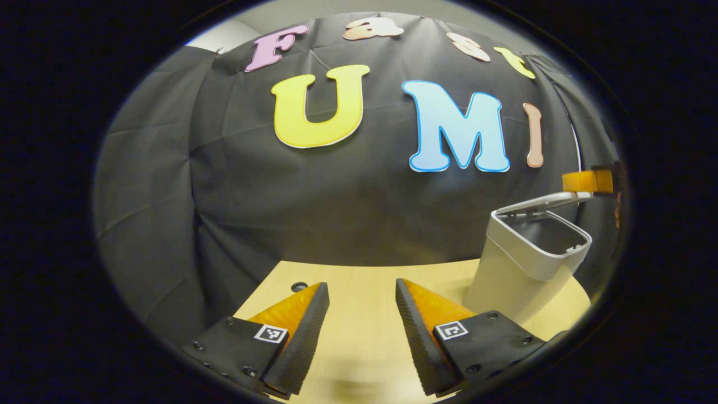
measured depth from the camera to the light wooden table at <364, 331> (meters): 0.343
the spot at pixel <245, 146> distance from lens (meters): 0.517
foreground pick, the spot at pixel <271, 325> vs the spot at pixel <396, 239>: spot at pixel <271, 325>
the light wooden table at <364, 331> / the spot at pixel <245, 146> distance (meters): 0.743
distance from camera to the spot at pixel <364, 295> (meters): 0.477
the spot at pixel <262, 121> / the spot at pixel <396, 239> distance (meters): 0.645
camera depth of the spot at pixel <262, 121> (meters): 0.491
